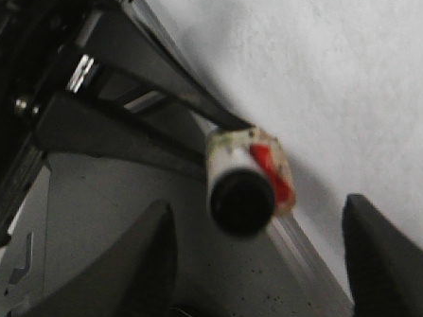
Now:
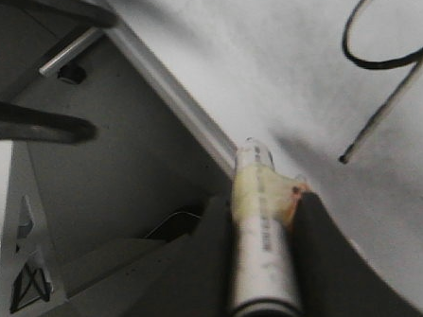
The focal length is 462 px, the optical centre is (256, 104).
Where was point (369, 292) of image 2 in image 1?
on the gripper
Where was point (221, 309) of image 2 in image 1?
on the gripper
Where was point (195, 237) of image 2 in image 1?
on the gripper
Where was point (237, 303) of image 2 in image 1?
on the gripper
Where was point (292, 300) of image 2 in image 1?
on the gripper
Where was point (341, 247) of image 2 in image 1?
on the gripper
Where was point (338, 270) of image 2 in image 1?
on the gripper
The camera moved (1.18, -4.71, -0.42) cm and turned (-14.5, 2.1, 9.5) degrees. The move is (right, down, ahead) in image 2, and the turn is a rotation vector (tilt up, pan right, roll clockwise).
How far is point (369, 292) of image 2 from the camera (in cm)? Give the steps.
In image 1: it moves with the camera, so can't triangulate
Depth ≈ 7.1 cm
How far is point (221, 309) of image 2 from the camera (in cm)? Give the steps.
In image 1: it moves with the camera, so can't triangulate
Depth ≈ 7.5 cm
